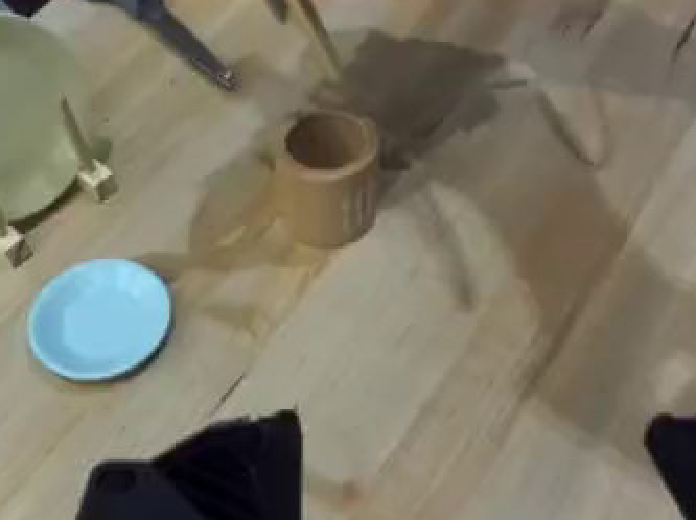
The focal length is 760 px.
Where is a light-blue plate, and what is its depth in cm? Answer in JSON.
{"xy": [103, 320], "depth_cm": 43.0}
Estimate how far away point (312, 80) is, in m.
0.524
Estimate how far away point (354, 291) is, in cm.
43.6
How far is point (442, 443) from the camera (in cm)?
38.8
